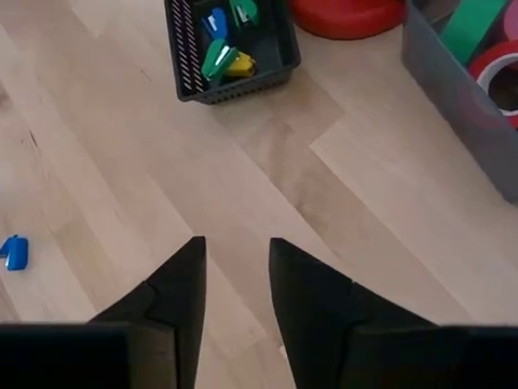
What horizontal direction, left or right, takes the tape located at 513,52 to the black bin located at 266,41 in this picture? left
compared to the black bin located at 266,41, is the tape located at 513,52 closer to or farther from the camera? closer
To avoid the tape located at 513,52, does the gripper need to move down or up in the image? down
